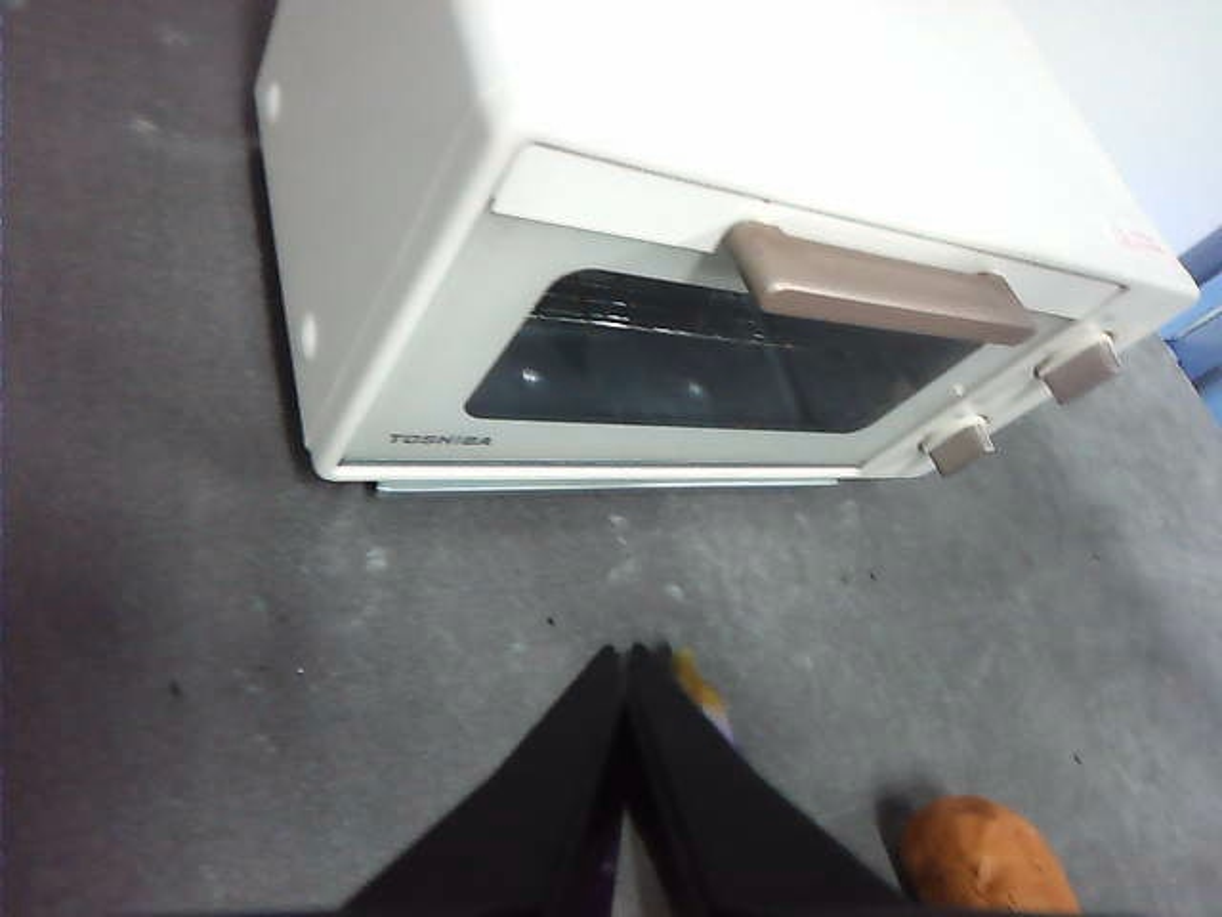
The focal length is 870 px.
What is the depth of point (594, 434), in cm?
36.7
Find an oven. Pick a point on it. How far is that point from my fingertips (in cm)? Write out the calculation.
Where the fingertips would meet: at (632, 668), depth ≈ 12.3 cm
Oven: at (707, 251), depth ≈ 26.6 cm
Ahead = object depth - fingertip depth = 26.6 - 12.3 = 14.3 cm
Right of the fingertips ≈ 2.4 cm
Down from the fingertips ≈ -9.4 cm
Total distance = √(ahead² + right² + down²) = √(14.3² + 2.4² + (-9.4)²) = 17.3 cm
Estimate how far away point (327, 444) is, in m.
0.315
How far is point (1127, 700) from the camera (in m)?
0.573
